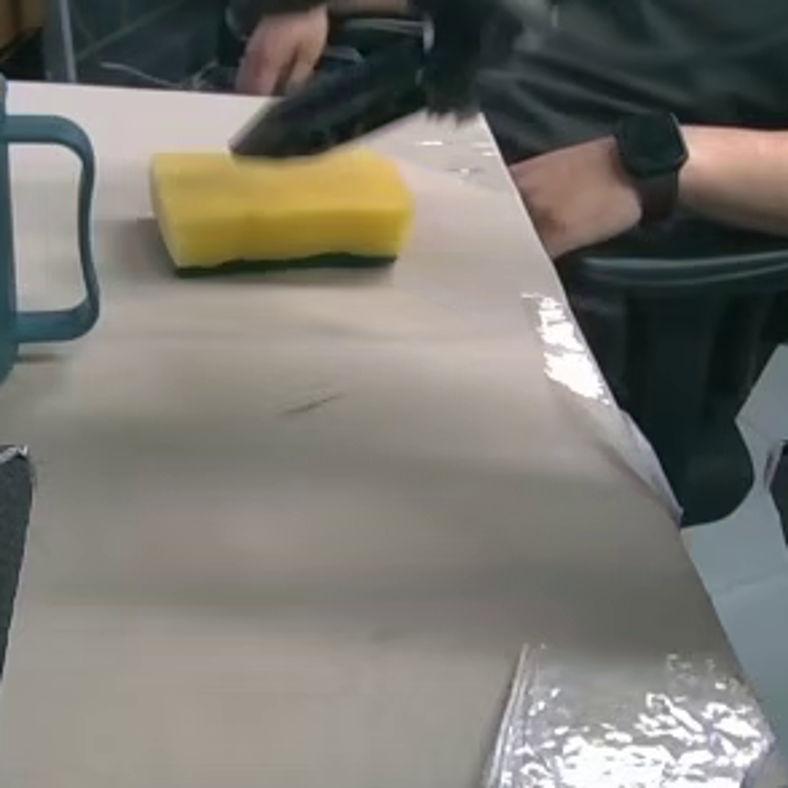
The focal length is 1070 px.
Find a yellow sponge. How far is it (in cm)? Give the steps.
Position in the image: (234, 213)
Endpoints: (156, 213), (411, 209)
Apparent span = √((411 − 156)² + (213 − 209)²) = 255 px
Real span ≈ 9.6 cm
Distance = focal length × real span / apparent span = 1070 × 9.6 / 255 = 40.3 cm
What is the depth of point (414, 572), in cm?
28.0
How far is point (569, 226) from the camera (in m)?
0.752
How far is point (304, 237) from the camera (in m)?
0.406
